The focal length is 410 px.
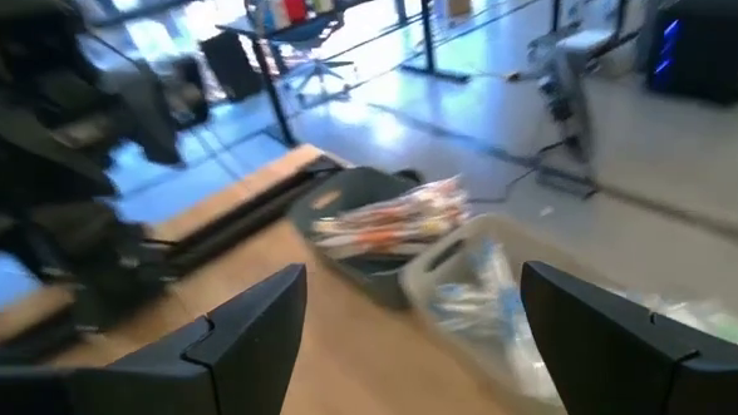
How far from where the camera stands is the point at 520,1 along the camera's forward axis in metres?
4.33

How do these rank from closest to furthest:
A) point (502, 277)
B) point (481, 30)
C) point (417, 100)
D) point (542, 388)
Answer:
point (542, 388)
point (502, 277)
point (417, 100)
point (481, 30)

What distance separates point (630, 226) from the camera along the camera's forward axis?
163.0 centimetres

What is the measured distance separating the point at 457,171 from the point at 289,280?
2.16m

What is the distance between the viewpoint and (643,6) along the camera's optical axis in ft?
8.21

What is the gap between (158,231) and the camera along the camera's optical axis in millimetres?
708

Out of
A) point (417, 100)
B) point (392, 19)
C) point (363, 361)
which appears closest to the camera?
point (363, 361)

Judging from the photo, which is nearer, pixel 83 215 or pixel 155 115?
pixel 155 115

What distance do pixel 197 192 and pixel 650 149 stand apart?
8.365 feet

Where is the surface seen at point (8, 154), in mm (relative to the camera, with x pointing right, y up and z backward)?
(-200, 29, -231)

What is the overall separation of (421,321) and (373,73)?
340.0cm

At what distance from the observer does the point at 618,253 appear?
1.53 metres

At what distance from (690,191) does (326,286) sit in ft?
6.27

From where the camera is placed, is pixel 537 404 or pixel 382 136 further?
pixel 382 136

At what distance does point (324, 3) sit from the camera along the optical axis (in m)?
2.18

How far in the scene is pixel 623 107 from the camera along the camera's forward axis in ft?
7.86

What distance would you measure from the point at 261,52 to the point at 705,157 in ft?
7.89

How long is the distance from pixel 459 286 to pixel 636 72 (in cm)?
301.4

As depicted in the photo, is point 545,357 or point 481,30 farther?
point 481,30

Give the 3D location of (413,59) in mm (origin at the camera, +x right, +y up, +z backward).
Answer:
(397, 1305, -3555)

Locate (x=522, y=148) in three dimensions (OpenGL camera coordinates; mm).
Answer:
(856, 328, -2220)

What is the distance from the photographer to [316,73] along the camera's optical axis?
11.841 feet

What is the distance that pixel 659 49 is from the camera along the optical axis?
2.30 m
